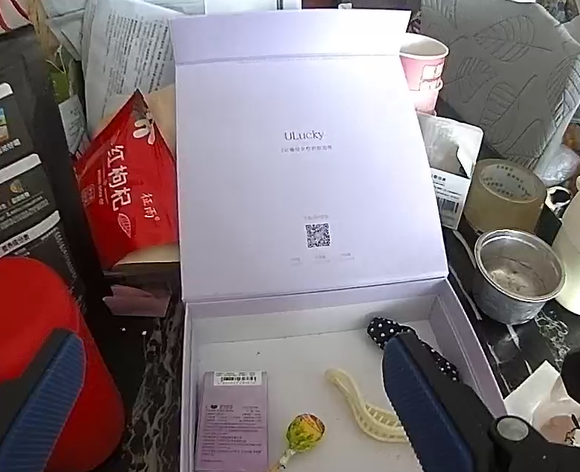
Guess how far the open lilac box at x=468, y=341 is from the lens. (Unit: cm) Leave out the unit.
34.0
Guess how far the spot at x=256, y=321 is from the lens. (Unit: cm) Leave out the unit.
37.8
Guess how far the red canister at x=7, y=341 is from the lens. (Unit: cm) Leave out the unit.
20.8
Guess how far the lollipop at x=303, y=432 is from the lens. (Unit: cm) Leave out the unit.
30.5
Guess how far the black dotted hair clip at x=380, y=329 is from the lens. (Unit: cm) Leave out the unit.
38.0
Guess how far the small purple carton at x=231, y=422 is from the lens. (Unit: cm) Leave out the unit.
31.3
